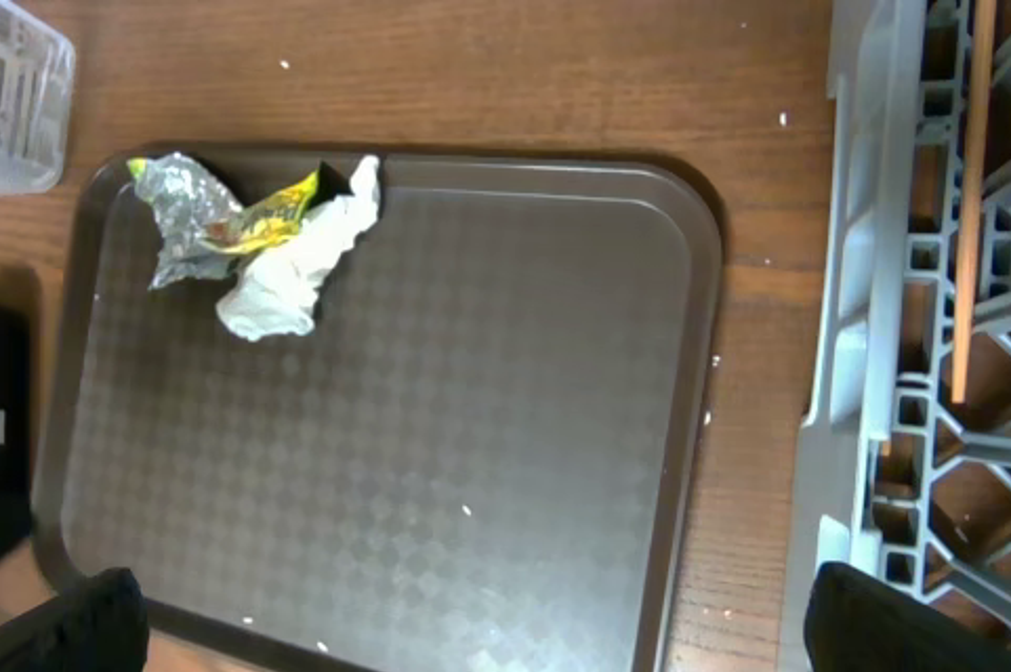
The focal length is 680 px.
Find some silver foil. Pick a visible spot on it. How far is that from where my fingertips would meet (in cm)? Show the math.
Where the fingertips would meet: at (458, 625), depth ≈ 9.5 cm
Silver foil: at (179, 187), depth ≈ 42.1 cm
Ahead = object depth - fingertip depth = 42.1 - 9.5 = 32.6 cm
Right of the fingertips ≈ -17.3 cm
Down from the fingertips ≈ -15.1 cm
Total distance = √(ahead² + right² + down²) = √(32.6² + (-17.3)² + (-15.1)²) = 39.9 cm
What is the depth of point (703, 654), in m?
0.325
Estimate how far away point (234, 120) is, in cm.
43.4
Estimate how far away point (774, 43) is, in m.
0.329
